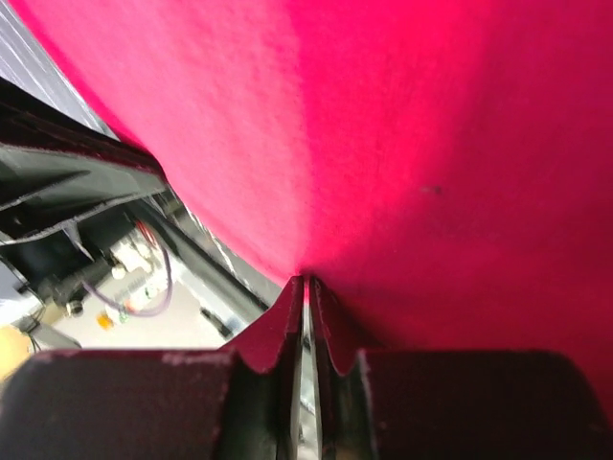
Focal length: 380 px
How far is the surface at (552, 325) from me, looking through this camera? In millimeters, please.
82
Can you see whether the surface at (343, 317) or the surface at (291, 17) is farther from the camera?
surface at (343, 317)
In this picture, how far from the camera is the surface at (310, 139)? In millimeters, please.
92
Which has more distance from the camera: the surface at (283, 382) or the surface at (248, 337)?
surface at (248, 337)
